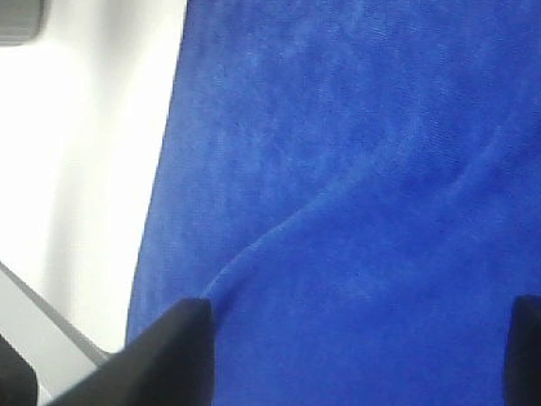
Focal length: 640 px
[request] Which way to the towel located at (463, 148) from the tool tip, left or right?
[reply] I'm going with right.
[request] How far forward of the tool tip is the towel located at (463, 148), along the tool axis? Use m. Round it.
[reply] Estimated 0.19 m.
